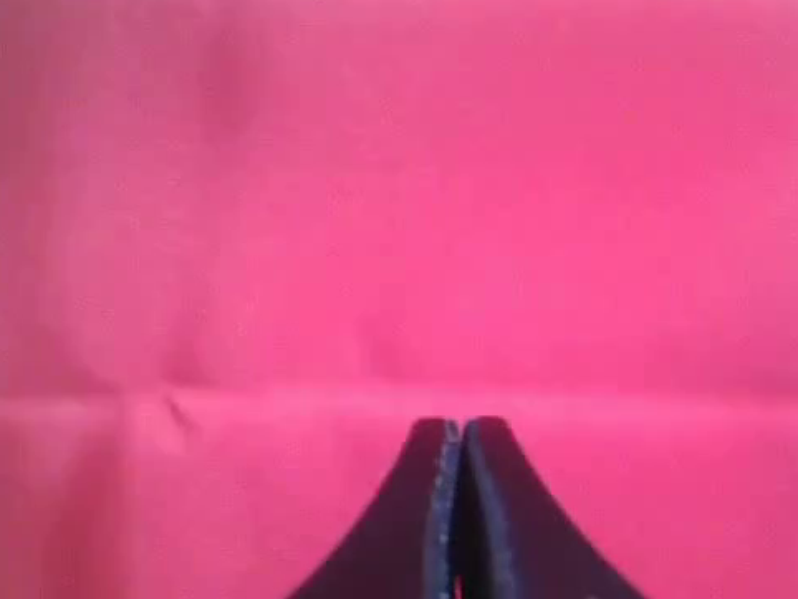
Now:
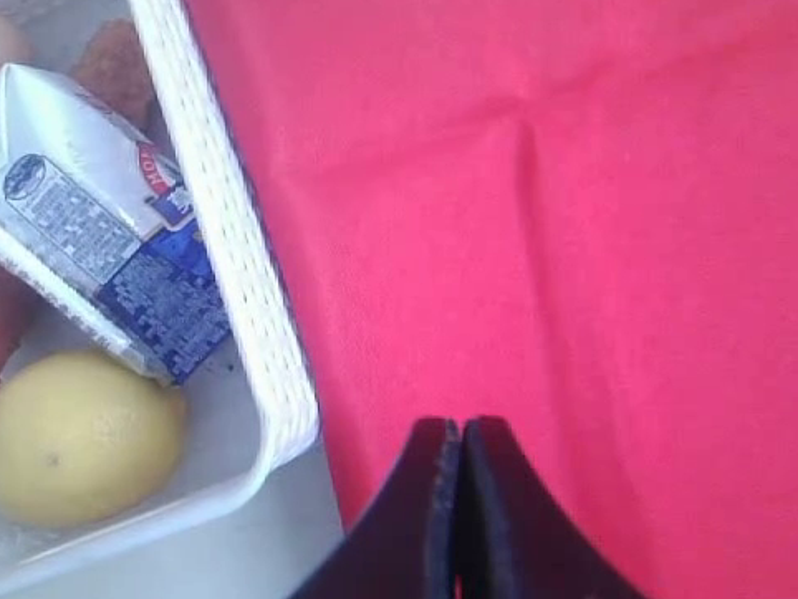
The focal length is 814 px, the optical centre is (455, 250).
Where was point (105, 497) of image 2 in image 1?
out of view
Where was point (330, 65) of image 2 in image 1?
out of view
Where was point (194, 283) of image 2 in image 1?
out of view
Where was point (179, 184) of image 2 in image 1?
out of view
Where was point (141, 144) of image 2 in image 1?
out of view
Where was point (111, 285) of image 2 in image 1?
out of view
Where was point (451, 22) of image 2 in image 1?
out of view
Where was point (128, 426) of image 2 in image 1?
out of view
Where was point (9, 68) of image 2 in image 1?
out of view
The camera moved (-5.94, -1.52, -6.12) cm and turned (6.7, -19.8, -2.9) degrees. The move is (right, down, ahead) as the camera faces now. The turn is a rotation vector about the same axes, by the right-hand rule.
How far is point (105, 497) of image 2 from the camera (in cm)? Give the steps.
Match in image 1: out of view, so can't triangulate
Estimated depth ≈ 25.3 cm
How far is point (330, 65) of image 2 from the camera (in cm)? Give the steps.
Match in image 1: out of view, so can't triangulate
Estimated depth ≈ 27.2 cm
